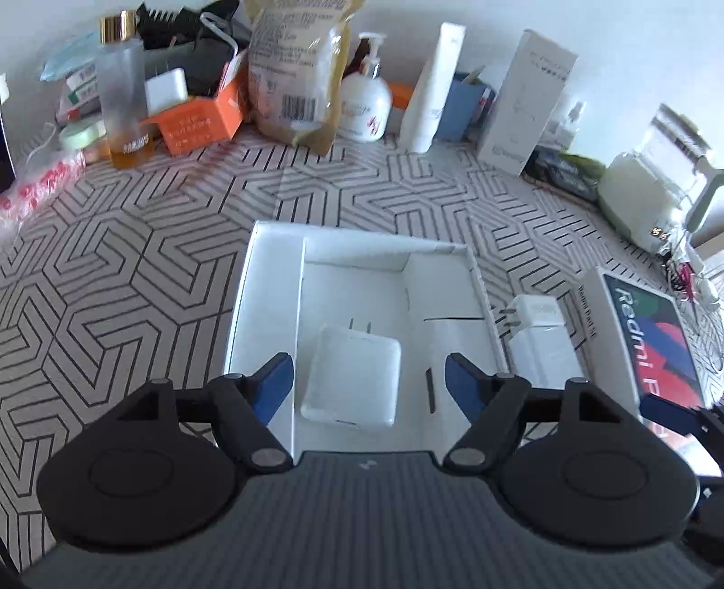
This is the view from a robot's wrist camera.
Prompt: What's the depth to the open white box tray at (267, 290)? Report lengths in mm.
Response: Its depth is about 206 mm.

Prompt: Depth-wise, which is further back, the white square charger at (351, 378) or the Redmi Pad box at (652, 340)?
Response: The Redmi Pad box is further away.

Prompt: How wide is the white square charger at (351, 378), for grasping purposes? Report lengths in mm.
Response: 52 mm wide.

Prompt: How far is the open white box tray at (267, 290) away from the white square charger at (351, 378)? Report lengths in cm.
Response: Somewhere around 7.6 cm.

